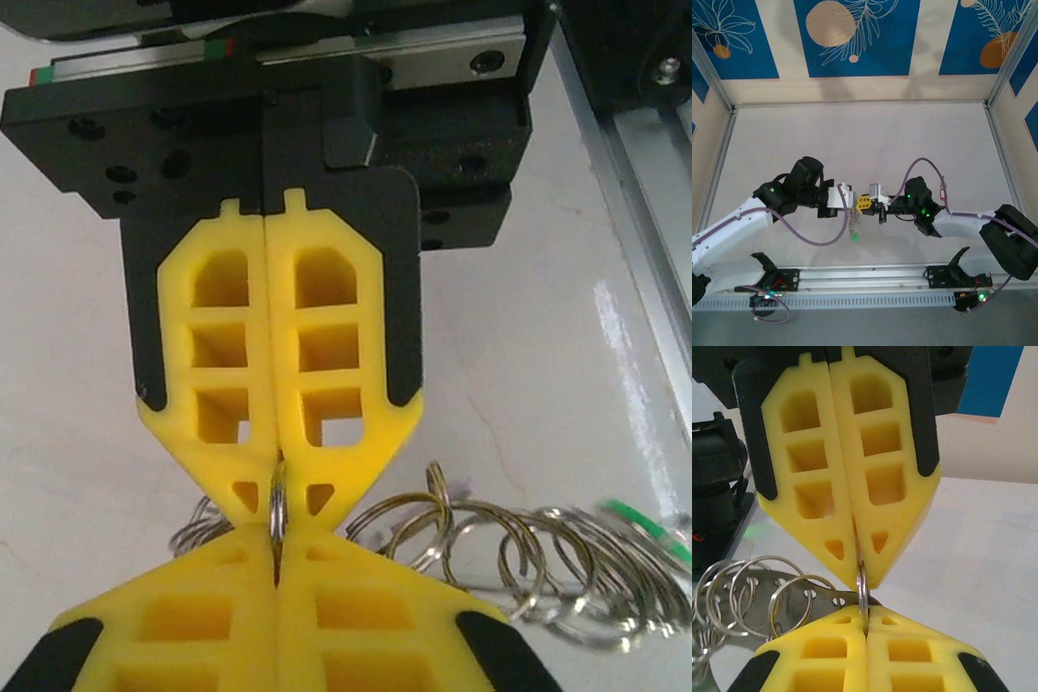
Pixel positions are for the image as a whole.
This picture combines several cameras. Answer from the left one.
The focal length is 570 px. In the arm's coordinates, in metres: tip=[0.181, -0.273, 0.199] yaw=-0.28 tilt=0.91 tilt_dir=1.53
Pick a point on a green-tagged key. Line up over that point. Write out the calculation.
Green-tagged key: pixel (646, 524)
Where the gripper would land: (403, 585)
Error right in the image ≈ 0.103 m
Error up in the image ≈ 0.022 m
Image right, in the arm's axes = (cos(yaw), sin(yaw)) = (cos(-0.28), sin(-0.28)) = (0.961, -0.276)
Image up, in the arm's axes = (-sin(yaw), cos(yaw)) = (0.276, 0.961)
Move = error right * image right + error up * image up = 0.103 * (0.961, -0.276) + 0.022 * (0.276, 0.961) = (0.105, -0.007) m
New position = tip + move = (0.181, -0.273) + (0.105, -0.007) = (0.286, -0.280) m
Distance to move = sqrt(0.105^2 + (-0.007)^2) = 0.105 m
Lined up before the move (within 0.02 m)? 0.105 >= 0.02, so no
